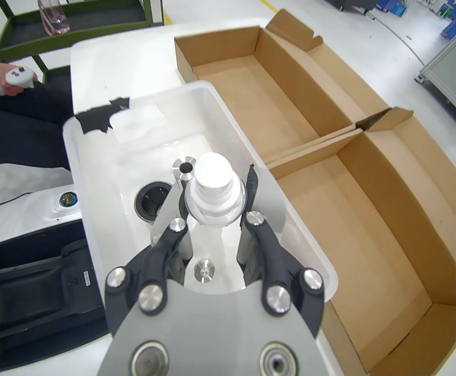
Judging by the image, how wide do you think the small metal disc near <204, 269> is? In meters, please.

About 0.028 meters, judging by the image.

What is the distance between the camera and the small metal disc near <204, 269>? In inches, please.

Looks like 9.3 inches.

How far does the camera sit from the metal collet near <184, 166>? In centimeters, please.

Depth: 23.7 centimeters.

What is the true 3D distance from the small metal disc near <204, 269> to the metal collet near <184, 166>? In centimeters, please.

~14.6 centimeters

